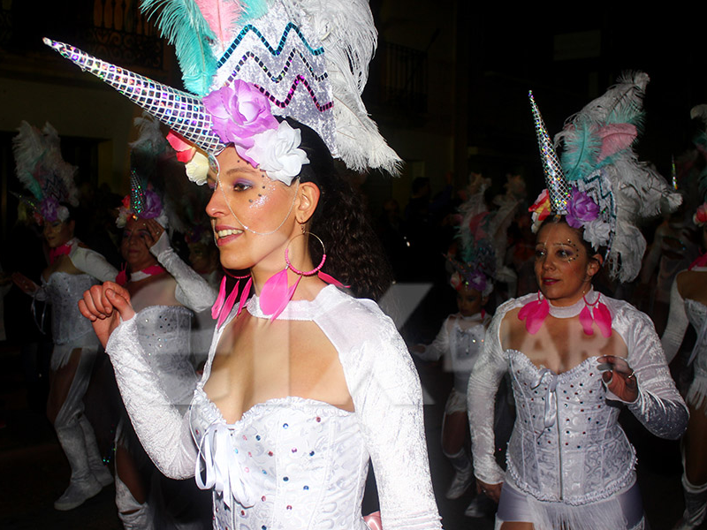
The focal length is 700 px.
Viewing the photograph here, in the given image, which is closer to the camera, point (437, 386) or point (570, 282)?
point (570, 282)

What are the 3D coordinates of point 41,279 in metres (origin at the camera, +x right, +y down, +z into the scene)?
(-2.86, 0.13, 6.46)

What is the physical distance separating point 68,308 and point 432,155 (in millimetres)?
13312

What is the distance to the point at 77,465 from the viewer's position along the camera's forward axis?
5.20 m

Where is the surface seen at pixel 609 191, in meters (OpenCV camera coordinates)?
(1.24, -0.36, 3.39)

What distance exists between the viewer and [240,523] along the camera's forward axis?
189 centimetres

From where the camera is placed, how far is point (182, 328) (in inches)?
191

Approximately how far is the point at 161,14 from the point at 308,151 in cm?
54

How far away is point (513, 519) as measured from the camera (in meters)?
3.12

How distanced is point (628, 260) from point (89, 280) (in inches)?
161

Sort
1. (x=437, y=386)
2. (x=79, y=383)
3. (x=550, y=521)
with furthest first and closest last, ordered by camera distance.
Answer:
(x=437, y=386) > (x=79, y=383) > (x=550, y=521)

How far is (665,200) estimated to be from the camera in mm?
3661

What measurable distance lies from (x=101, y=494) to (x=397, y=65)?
13.4 meters

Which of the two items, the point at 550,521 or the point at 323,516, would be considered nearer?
the point at 323,516

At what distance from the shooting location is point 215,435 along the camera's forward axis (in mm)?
1843

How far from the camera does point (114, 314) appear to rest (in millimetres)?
2088

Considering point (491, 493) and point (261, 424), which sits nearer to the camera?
point (261, 424)

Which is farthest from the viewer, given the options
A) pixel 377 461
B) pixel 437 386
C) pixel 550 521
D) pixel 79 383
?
pixel 437 386

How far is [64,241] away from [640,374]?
4.50 m

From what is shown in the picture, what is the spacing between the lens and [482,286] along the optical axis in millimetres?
5979

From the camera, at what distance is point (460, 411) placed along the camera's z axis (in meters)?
5.51

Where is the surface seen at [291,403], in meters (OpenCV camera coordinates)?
(-0.16, 0.36, 1.82)

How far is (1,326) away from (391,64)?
38.5 ft
